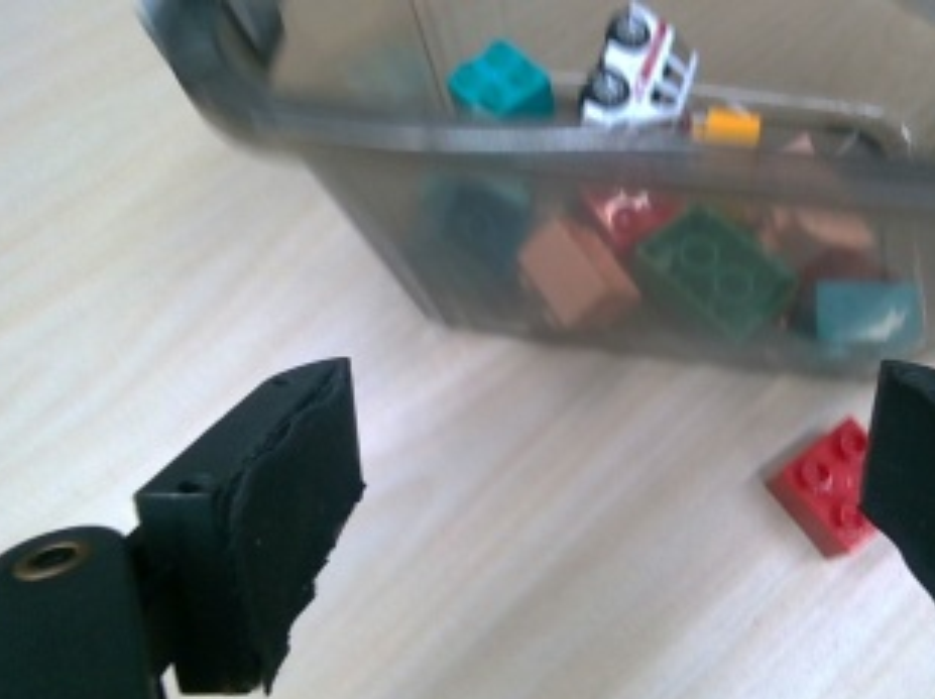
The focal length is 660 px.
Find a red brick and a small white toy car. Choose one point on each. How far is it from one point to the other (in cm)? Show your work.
Red brick: pixel (824, 485), depth: about 20.0 cm
Small white toy car: pixel (639, 62), depth: about 23.8 cm
Offset across the image: about 15.6 cm
Depth offset = 23.8 - 20.0 = 3.8 cm
Distance = sqrt(offset across the image^2 + depth offset^2) = sqrt(15.6^2 + 3.8^2) = 16.1 cm
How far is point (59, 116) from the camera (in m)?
0.301
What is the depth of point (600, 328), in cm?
22.1
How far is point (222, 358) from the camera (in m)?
0.250
